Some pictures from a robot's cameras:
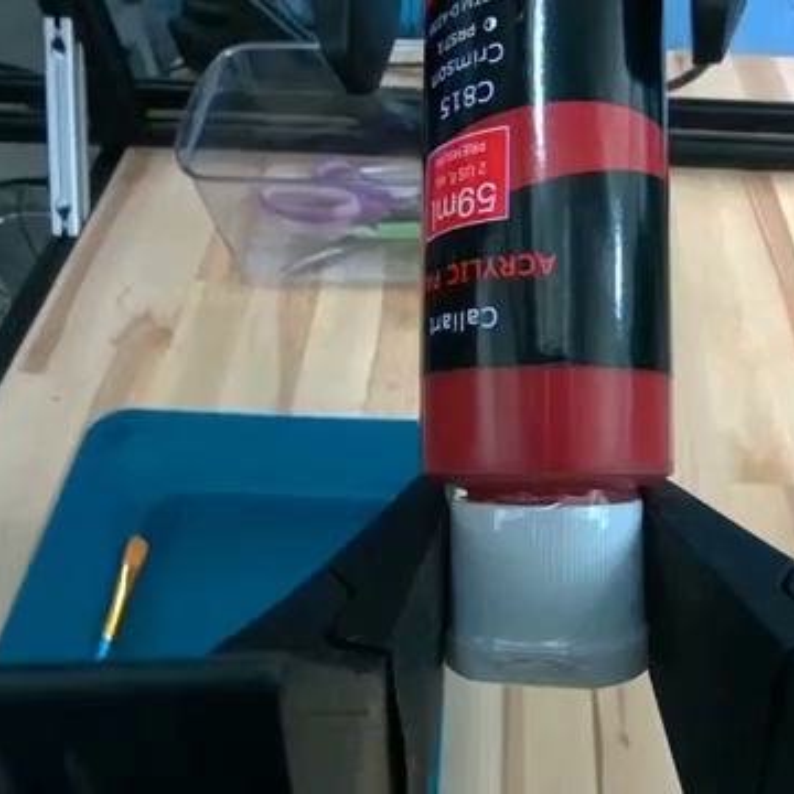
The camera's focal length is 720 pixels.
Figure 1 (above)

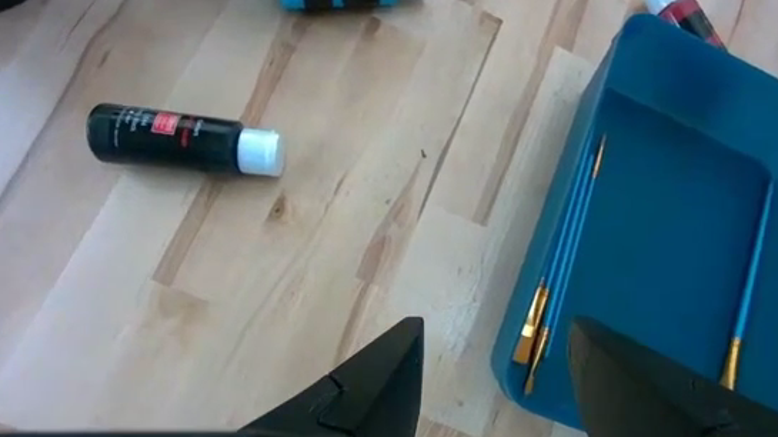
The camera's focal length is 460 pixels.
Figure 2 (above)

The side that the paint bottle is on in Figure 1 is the right.
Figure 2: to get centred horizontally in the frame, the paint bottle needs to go right.
